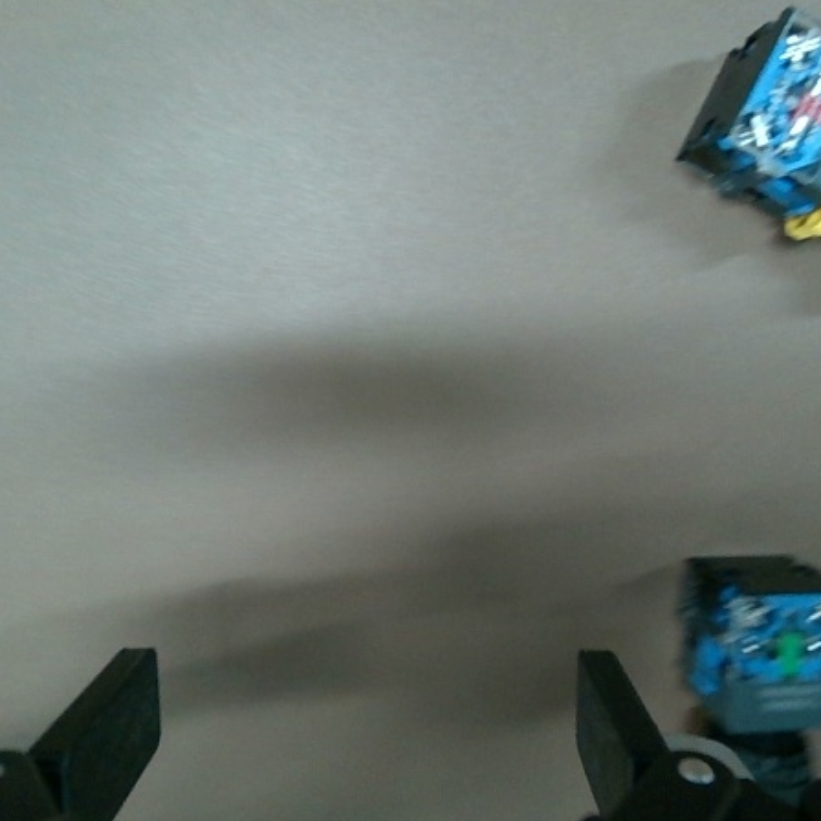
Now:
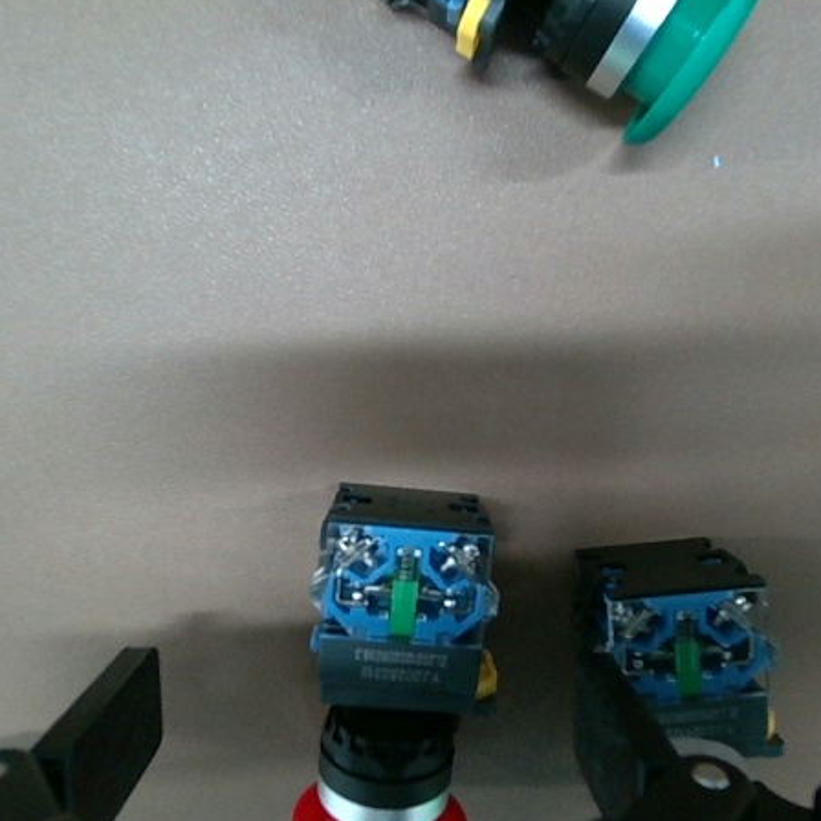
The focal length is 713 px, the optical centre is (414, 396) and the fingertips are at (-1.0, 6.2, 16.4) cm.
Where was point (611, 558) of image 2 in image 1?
out of view
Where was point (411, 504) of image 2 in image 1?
[773, 573]
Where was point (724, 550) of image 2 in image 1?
out of view
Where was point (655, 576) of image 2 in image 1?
out of view
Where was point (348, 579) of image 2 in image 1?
[748, 637]
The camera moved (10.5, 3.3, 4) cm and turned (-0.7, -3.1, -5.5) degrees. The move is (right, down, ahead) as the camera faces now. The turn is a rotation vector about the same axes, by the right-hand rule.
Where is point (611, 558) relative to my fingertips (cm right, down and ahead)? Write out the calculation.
Same point in image 1: out of view, so can't triangulate
Estimated depth ≈ 16.3 cm
Right of the camera = (x - centre x) × depth / focal length = (611 - 414) × 16.3 / 713 = 4.5 cm
Down from the camera = (y - centre y) × depth / focal length = (558 - 396) × 16.3 / 713 = 3.7 cm
Offset = (right, down, depth) - fingertips = (4.5, 3.7, 16.3) - (-1.0, 6.2, 16.4) = (5.5, -2.5, -0.1) cm
Would closing now pinch that exact spot? no
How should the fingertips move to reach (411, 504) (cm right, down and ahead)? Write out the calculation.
Same point in image 1: (773, 573)
Lens distortion: small
With the camera's turn undone = (773, 573) rotated by (0.7, 3.1, 5.5) degrees = (802, 605)
Shift in x = 802 - 411 = 391 px
Pixels from centre = 802 - 414 = 388 px
Depth = (focal length × move right - pixels from centre × move ahead) / shift = (713 × 10.5 - 388 × 4) / 391 = (7486.5 - 1552) / 391 = 5934.5 / 391 = 15.2 cm
Right of the camera = (x - centre x) × depth / focal length = (411 - 414) × 15.2 / 713 = -0.1 cm
Down from the camera = (y - centre y) × depth / focal length = (504 - 396) × 15.2 / 713 = 2.3 cm
Offset = (right, down, depth) - fingertips = (-0.1, 2.3, 15.2) - (-1.0, 6.2, 16.4) = (0.9, -3.9, -1.2) cm
Would closing now pinch that exact spot? no
